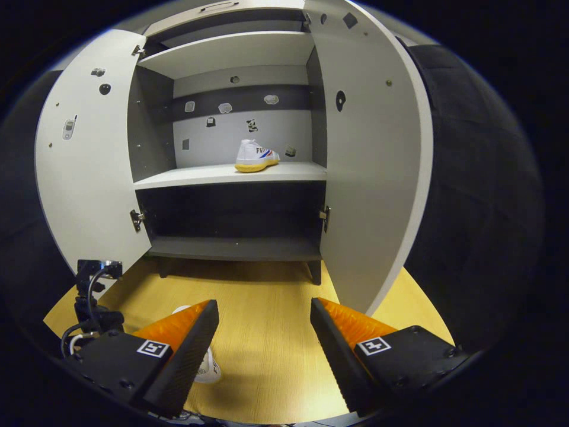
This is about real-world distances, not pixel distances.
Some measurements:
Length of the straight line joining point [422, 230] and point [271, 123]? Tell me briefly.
Roughly 92.6 cm.
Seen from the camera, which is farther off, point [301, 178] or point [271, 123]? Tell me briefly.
point [271, 123]
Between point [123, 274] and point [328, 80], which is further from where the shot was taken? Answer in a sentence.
The more distant is point [123, 274].
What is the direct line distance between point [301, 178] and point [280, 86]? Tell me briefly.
Just about 43.7 cm.
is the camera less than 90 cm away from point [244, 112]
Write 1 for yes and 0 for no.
1
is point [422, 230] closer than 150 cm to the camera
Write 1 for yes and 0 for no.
1
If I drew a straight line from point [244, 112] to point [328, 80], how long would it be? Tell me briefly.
Straight line: 36.9 cm.
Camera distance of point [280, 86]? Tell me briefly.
About 51.1 cm from the camera.
